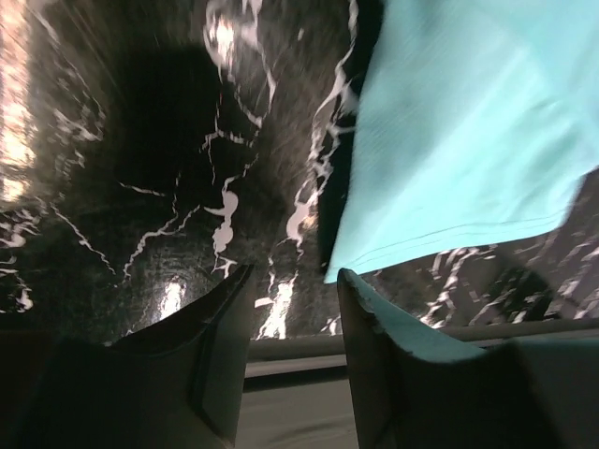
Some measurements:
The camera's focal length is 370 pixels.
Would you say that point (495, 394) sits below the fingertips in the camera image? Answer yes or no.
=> Yes.
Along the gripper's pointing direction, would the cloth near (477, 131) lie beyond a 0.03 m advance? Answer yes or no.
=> Yes.
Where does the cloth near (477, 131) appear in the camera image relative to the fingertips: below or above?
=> Above.
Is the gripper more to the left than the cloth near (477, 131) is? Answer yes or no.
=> Yes.
